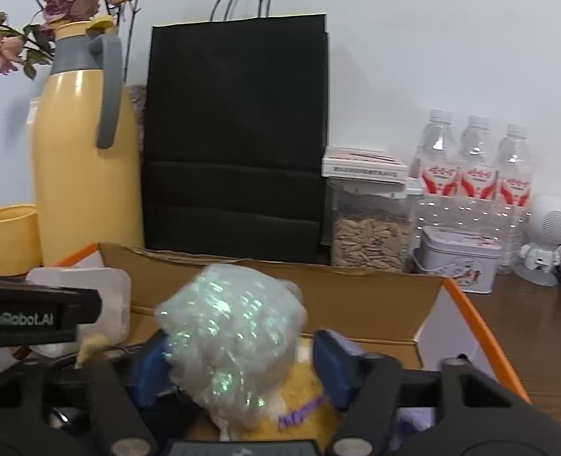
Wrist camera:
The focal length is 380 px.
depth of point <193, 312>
12.3 cm

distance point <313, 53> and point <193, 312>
39.3 cm

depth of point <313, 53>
42.5 cm

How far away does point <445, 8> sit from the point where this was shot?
47.4 cm

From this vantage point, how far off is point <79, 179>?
37.5 cm

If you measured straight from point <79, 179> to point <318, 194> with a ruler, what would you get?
28.6 cm

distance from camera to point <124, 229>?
42.3 cm

